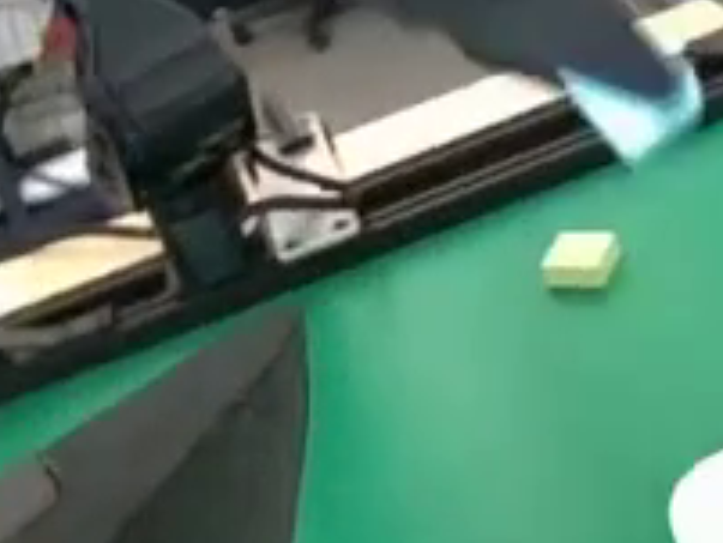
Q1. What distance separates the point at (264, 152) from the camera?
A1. About 773 mm from the camera.

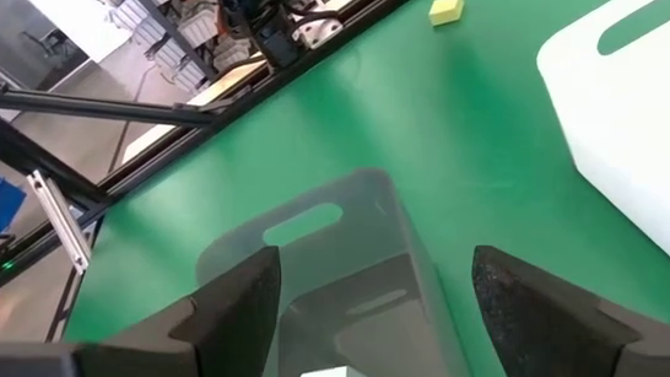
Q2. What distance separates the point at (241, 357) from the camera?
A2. About 74 mm from the camera.

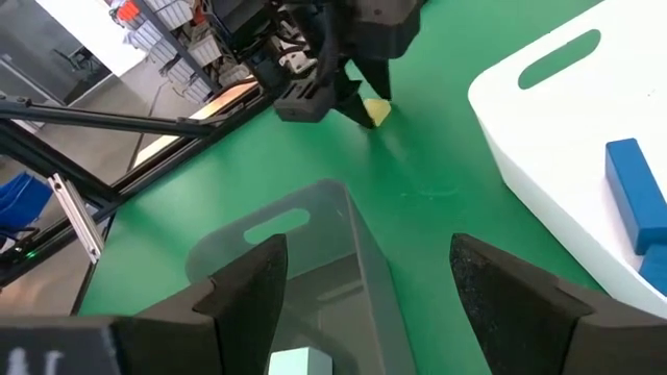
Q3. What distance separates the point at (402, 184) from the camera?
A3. About 302 mm from the camera.

